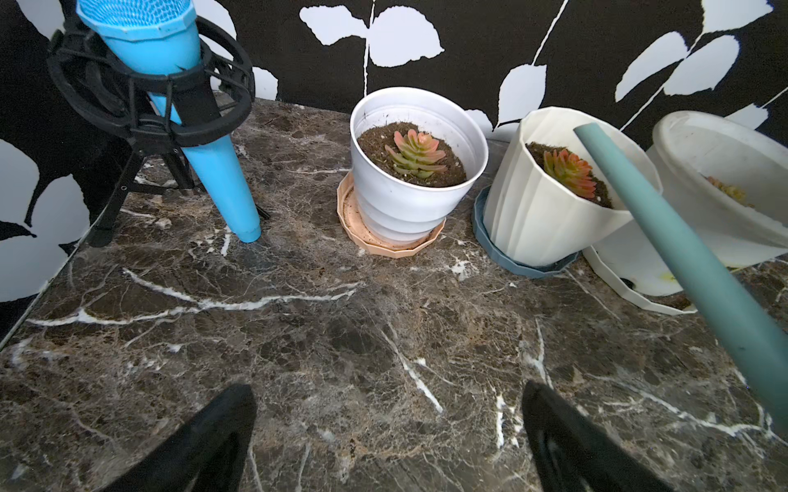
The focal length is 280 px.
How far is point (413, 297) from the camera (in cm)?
29.5
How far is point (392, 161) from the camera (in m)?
0.265
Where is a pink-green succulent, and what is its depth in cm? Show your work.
Pixel: (420, 156)
Edges: (391, 157), (440, 150)
Size in the image = √((440 - 391)² + (157 - 150)²) = 49 px
Actual size ≈ 5.1 cm
Distance from the camera = focal length × actual size / size in the image = 280 × 5.1 / 49 = 29.1 cm
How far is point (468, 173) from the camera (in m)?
0.271
